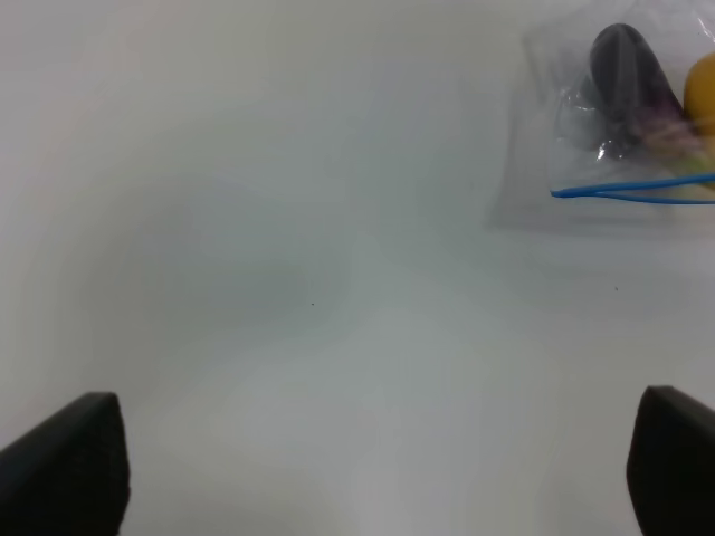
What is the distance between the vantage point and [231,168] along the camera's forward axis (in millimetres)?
469

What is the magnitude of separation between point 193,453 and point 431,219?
0.216 m

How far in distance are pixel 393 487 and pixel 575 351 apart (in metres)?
0.146

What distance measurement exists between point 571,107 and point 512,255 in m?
0.145

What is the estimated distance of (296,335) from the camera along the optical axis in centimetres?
41.5

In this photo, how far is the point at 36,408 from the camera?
38.0 cm

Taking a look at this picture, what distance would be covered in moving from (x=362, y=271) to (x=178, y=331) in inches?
4.75

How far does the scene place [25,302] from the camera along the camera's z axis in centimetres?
41.1

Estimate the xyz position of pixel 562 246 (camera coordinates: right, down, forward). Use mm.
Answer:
(137, -18, 469)

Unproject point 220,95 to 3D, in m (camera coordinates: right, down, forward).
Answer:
(-0.106, -0.131, 0.506)

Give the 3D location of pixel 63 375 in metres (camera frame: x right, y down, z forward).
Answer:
(-0.172, 0.059, 0.391)

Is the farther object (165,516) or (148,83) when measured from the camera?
(148,83)

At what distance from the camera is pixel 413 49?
55.3 centimetres

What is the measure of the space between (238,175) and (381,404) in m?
0.186

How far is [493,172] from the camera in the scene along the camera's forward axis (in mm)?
491

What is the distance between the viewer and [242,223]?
17.59 inches

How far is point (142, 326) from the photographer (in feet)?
1.341

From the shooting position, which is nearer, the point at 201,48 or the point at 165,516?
the point at 165,516

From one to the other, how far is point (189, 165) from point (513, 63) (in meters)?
0.272

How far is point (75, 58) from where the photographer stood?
51.7 centimetres
